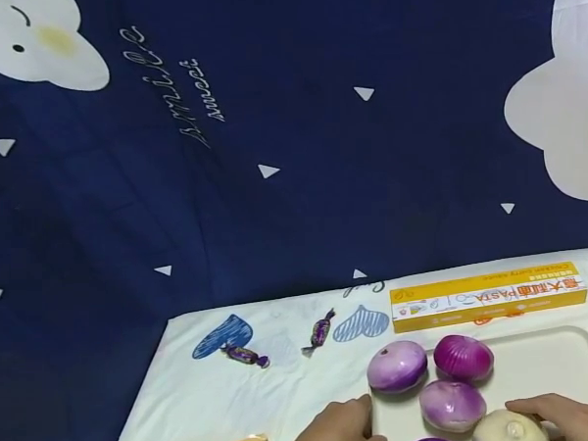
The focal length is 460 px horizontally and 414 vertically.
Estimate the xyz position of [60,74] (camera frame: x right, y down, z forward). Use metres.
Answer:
(-0.227, -0.164, 0.578)

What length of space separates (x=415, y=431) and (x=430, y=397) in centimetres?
6.7

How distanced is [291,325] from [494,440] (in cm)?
36.8

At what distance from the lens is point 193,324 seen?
77.9cm

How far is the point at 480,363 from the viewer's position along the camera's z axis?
1.642ft

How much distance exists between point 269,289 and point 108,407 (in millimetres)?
265

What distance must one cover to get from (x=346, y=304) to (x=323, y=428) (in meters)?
0.278

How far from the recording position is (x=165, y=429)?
0.633 meters

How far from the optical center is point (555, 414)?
37.5cm

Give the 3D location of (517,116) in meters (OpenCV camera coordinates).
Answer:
(0.261, -0.142, 0.515)

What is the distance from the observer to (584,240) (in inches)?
25.23

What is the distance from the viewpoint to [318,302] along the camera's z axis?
73.7 cm

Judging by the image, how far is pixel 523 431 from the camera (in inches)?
15.60

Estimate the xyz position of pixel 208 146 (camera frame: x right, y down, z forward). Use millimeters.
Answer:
(-95, -96, 611)

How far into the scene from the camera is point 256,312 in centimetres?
76.8

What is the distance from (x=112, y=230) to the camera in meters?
0.674

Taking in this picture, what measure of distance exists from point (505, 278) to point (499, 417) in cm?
25.4
